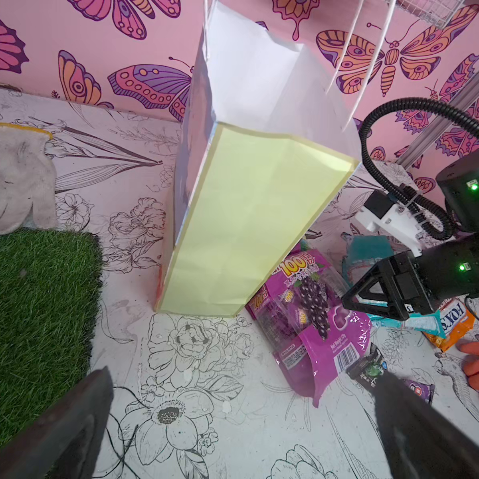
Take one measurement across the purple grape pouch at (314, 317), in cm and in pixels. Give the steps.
Actual size: about 15.3 cm
Opposite edges: (275, 359), (346, 285)
Size in the image = sqrt((346 - 275)^2 + (359 - 285)^2) = 103 px
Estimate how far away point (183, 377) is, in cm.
32.0
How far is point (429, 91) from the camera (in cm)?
74.2
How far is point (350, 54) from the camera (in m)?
0.61
